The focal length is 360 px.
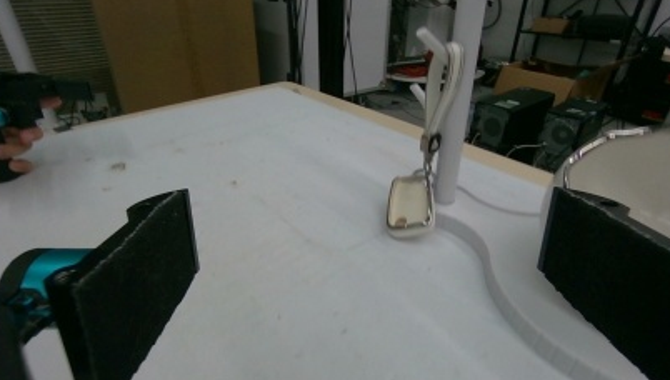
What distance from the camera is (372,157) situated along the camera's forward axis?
446 millimetres

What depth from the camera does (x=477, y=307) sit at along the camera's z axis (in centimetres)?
24.7

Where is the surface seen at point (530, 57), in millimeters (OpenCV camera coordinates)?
(1542, -1045, 2861)

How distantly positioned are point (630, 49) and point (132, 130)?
118.73 inches

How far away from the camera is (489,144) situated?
1589 mm

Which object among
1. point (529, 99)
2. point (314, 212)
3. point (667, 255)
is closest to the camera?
point (667, 255)

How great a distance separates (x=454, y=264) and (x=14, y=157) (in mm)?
482

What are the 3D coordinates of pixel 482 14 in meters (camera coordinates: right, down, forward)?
(0.104, -0.124, 0.254)

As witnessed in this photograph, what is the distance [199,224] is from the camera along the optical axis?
0.331m

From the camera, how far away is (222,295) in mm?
256

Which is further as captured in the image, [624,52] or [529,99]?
[624,52]

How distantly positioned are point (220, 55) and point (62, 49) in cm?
128.1

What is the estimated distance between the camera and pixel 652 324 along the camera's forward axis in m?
0.066

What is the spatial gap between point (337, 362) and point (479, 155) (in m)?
0.368

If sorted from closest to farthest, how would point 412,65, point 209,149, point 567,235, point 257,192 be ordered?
1. point 567,235
2. point 257,192
3. point 209,149
4. point 412,65

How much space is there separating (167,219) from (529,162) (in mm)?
1798

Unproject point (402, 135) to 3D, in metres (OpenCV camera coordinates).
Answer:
(0.094, -0.076, 0.509)

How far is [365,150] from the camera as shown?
46.6 cm

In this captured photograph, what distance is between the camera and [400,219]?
0.314m

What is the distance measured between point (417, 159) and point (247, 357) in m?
0.306

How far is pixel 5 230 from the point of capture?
0.321m

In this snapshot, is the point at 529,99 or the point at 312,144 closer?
the point at 312,144

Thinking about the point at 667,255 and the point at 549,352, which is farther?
the point at 549,352
